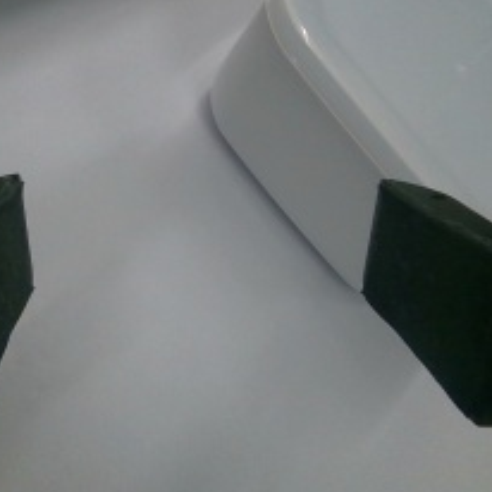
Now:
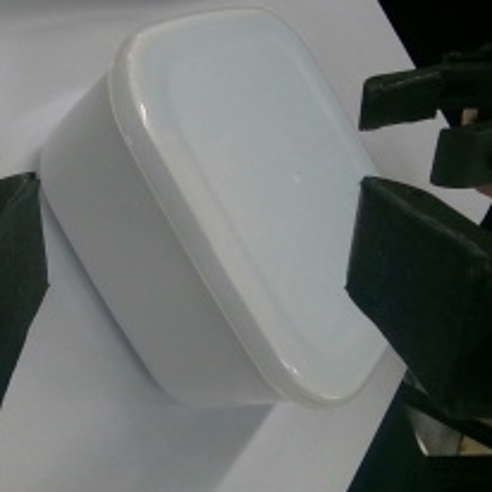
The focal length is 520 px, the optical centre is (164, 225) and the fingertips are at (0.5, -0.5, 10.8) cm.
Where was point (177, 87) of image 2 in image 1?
[331, 3]
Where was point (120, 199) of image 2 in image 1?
[290, 115]
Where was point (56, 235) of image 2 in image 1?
[230, 160]
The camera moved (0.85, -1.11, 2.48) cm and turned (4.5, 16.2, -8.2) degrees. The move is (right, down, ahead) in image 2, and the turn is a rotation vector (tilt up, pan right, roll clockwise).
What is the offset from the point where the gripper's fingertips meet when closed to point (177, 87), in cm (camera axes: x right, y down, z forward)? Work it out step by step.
Same point in image 1: (331, 3)
Lens distortion: small
Without the rotation = (331, 3) rotated by (-4.5, -16.2, 8.2) degrees = (201, 74)
Shift in x = 201 − 177 = 24 px
Pixels from centre = 201 − 164 = 37 px
Depth = (focal length × move right − pixels from centre × move ahead) / shift = (520 × 0.85 − 37 × 2.48) / 24 = (442 − 91.76) / 24 = 350.24 / 24 = 14.6 cm
Right of the camera = (x − centre x) × depth / focal length = (177 − 164) × 14.6 / 520 = 0.4 cm
Down from the camera = (y − centre y) × depth / focal length = (87 − 225) × 14.6 / 520 = -3.9 cm
From the fingertips = (right, down, depth) − fingertips = (0.4, -3.9, 14.6) − (0.5, -0.5, 10.8) = (-0.1, -3.4, 3.8) cm
Between the fingers? no
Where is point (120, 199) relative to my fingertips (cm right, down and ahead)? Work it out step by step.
Same point in image 1: (290, 115)
Lens distortion: small
Without the rotation = (290, 115) rotated by (-4.5, -16.2, 8.2) degrees = (151, 168)
Shift in x = 151 − 120 = 31 px
Pixels from centre = 151 − 164 = -13 px
Depth = (focal length × move right − pixels from centre × move ahead) / shift = (520 × 0.85 − (-13) × 2.48) / 31 = (442 − (-32.24)) / 31 = 474.24 / 31 = 15.3 cm
Right of the camera = (x − centre x) × depth / focal length = (120 − 164) × 15.3 / 520 = -1.3 cm
Down from the camera = (y − centre y) × depth / focal length = (199 − 225) × 15.3 / 520 = -0.8 cm
From the fingertips = (right, down, depth) − fingertips = (-1.3, -0.8, 15.3) − (0.5, -0.5, 10.8) = (-1.8, -0.3, 4.5) cm
Between the fingers? no
